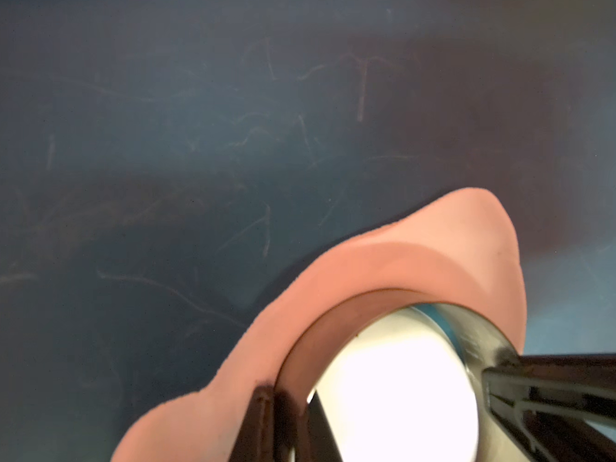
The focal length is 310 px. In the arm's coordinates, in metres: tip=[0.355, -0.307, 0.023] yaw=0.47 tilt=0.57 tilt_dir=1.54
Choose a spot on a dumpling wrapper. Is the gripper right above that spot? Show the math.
Dumpling wrapper: at (397, 405)
Going straight down, the gripper lands at: (285, 399)
Offset right in the picture: about 0.040 m
Offset up in the picture: about -0.007 m
Picture right, in the arm's axes = (cos(yaw), sin(yaw)) = (cos(0.47), sin(0.47)) = (0.892, 0.453)
Picture up, in the arm's axes = (-sin(yaw), cos(yaw)) = (-0.453, 0.892)
Move = offset right * picture right + offset up * picture up = 0.040 * (0.892, 0.453) + (-0.007) * (-0.453, 0.892) = (0.039, 0.012) m
Goal = tip + move = (0.355, -0.307) + (0.039, 0.012) = (0.394, -0.295) m
Length of the move = sqrt(0.039^2 + 0.012^2) = 0.041 m
Lined up (within 0.02 m)? 0.041 >= 0.02, so no
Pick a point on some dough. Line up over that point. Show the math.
Dough: at (397, 256)
Going straight down, the gripper lands at: (285, 399)
Offset right in the picture: about 0.044 m
Offset up in the picture: about 0.040 m
Picture right, in the arm's axes = (cos(yaw), sin(yaw)) = (cos(0.47), sin(0.47)) = (0.892, 0.453)
Picture up, in the arm's axes = (-sin(yaw), cos(yaw)) = (-0.453, 0.892)
Move = offset right * picture right + offset up * picture up = 0.044 * (0.892, 0.453) + 0.040 * (-0.453, 0.892) = (0.021, 0.056) m
Goal = tip + move = (0.355, -0.307) + (0.021, 0.056) = (0.376, -0.251) m
Length of the move = sqrt(0.021^2 + 0.056^2) = 0.060 m
Lined up to begin with (within 0.02 m)? 0.060 >= 0.02, so no
